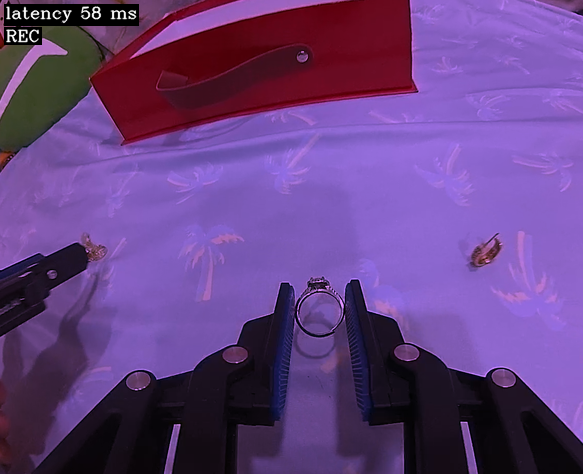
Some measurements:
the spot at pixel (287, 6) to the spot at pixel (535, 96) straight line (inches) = 14.4
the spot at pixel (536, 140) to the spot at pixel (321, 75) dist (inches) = 7.4
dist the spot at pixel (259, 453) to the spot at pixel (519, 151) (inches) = 9.4
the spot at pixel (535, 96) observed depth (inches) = 8.4
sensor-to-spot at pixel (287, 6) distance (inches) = 15.3
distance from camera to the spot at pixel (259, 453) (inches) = 4.5
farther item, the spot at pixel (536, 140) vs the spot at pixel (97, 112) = spot at pixel (97, 112)
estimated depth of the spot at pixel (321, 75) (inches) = 10.1
